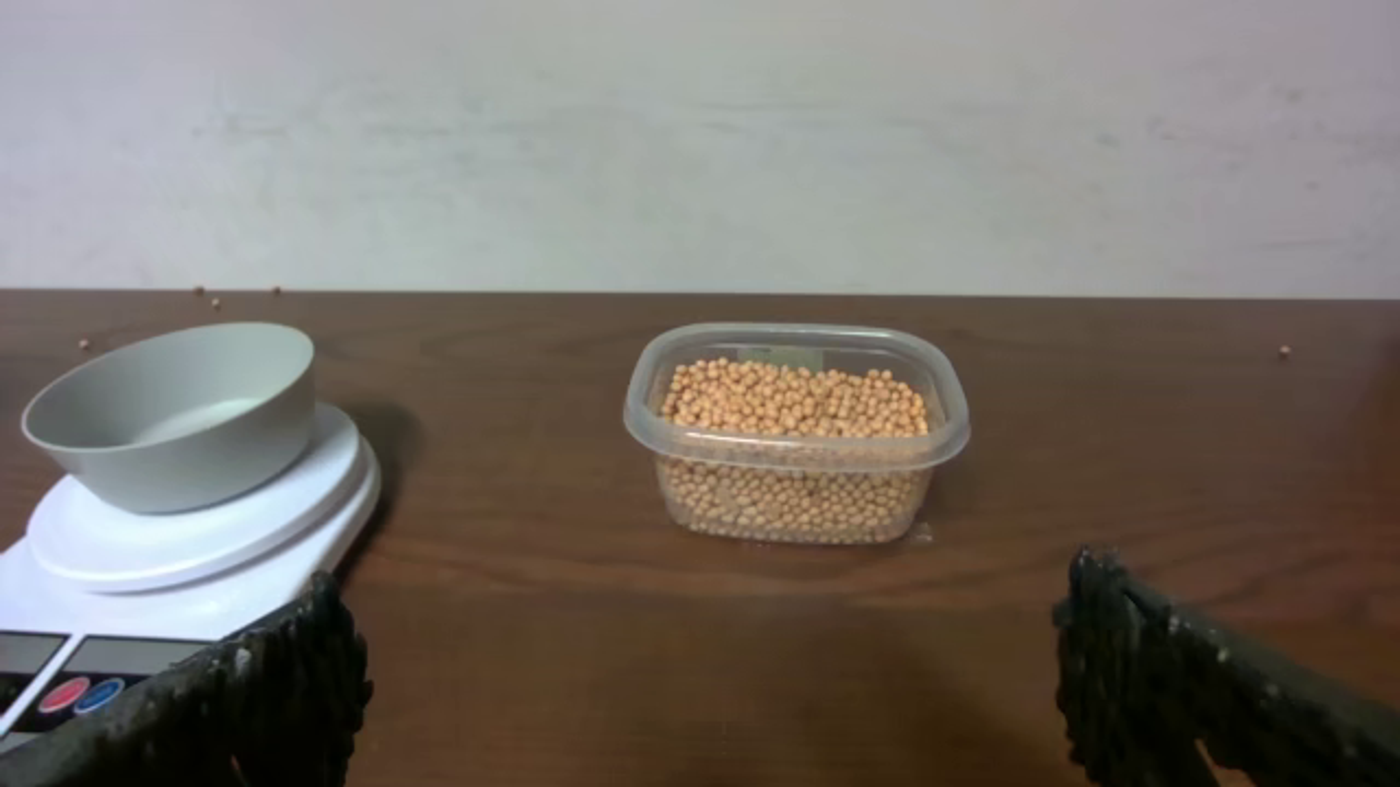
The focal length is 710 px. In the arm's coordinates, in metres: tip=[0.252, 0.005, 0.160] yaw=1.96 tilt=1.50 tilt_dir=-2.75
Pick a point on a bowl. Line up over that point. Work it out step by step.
Bowl: at (197, 381)
Going straight down, the gripper lands: below the image
Offset right in the image ≈ -0.275 m
Offset up in the image ≈ 0.273 m
Image right, in the arm's axes = (cos(yaw), sin(yaw)) = (cos(1.96), sin(1.96)) = (-0.379, 0.925)
Image up, in the arm's axes = (-sin(yaw), cos(yaw)) = (-0.925, -0.379)
Move = offset right × image right + offset up × image up = -0.275 × (-0.379, 0.925) + 0.273 × (-0.925, -0.379) = (-0.148, -0.358) m
New position = tip + move = (0.252, 0.005) + (-0.148, -0.358) = (0.104, -0.353) m
Length of the move = √((-0.148)² + (-0.358)²) = 0.387 m
Lined up already (within 0.02 m)? 0.387 ≥ 0.02, so no
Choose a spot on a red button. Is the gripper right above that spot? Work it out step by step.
Red button: at (66, 691)
Going straight down, the gripper lands: below the image
Offset right in the image ≈ -0.242 m
Offset up in the image ≈ 0.112 m
Image right, in the arm's axes = (cos(yaw), sin(yaw)) = (cos(1.96), sin(1.96)) = (-0.379, 0.925)
Image up, in the arm's axes = (-sin(yaw), cos(yaw)) = (-0.925, -0.379)
Move = offset right × image right + offset up × image up = -0.242 × (-0.379, 0.925) + 0.112 × (-0.925, -0.379) = (-0.012, -0.266) m
New position = tip + move = (0.252, 0.005) + (-0.012, -0.266) = (0.240, -0.261) m
Length of the move = √((-0.012)² + (-0.266)²) = 0.266 m
Lined up (within 0.02 m)? 0.266 ≥ 0.02, so no
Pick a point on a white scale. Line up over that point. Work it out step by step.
White scale: at (123, 576)
Going straight down, the gripper lands: below the image
Offset right in the image ≈ -0.243 m
Offset up in the image ≈ 0.154 m
Image right, in the arm's axes = (cos(yaw), sin(yaw)) = (cos(1.96), sin(1.96)) = (-0.379, 0.925)
Image up, in the arm's axes = (-sin(yaw), cos(yaw)) = (-0.925, -0.379)
Move = offset right × image right + offset up × image up = -0.243 × (-0.379, 0.925) + 0.154 × (-0.925, -0.379) = (-0.050, -0.283) m
New position = tip + move = (0.252, 0.005) + (-0.050, -0.283) = (0.202, -0.278) m
Length of the move = √((-0.050)² + (-0.283)²) = 0.287 m
Lined up already (within 0.02 m)? 0.287 ≥ 0.02, so no
